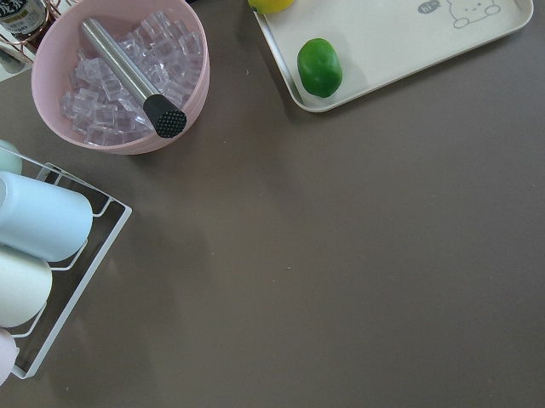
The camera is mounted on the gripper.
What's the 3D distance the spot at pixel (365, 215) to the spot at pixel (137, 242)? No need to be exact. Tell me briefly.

About 27 centimeters apart.

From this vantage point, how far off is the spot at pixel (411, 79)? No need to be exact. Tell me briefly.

About 48 centimeters.

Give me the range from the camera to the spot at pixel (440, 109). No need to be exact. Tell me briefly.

About 47 centimeters from the camera.

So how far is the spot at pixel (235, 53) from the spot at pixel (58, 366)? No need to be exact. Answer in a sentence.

My estimate is 44 centimeters.

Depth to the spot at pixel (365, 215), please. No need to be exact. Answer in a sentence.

That's 45 centimeters.

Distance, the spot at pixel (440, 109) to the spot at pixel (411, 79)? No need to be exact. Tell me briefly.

Estimated: 5 centimeters.

